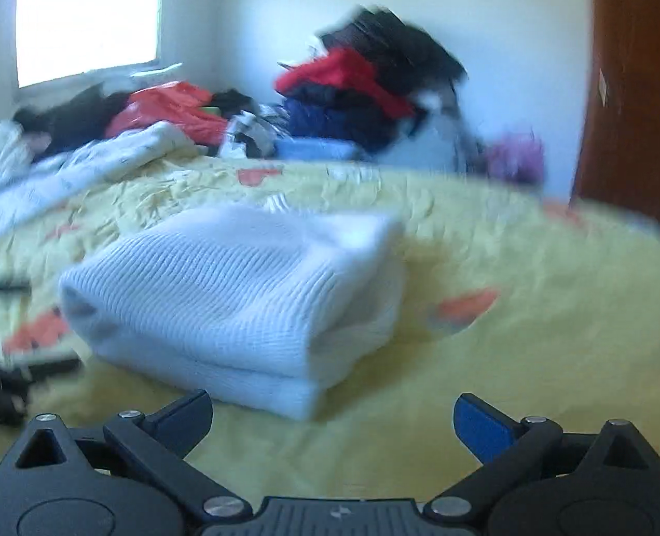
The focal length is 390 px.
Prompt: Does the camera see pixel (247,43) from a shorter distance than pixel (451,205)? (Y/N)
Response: N

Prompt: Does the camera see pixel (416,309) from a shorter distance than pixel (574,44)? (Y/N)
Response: Y

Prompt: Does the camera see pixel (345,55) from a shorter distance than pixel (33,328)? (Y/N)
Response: N

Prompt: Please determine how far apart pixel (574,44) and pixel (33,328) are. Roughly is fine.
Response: 253 cm

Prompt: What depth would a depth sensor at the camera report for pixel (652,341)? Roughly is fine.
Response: 29 cm

